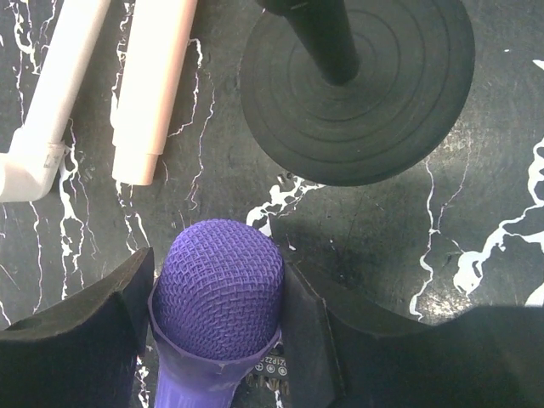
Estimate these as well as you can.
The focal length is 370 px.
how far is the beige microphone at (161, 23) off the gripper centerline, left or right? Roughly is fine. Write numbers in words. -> Left: three centimetres
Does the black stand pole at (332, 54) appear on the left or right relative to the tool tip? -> Right
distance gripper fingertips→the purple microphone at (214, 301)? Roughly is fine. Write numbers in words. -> Three centimetres
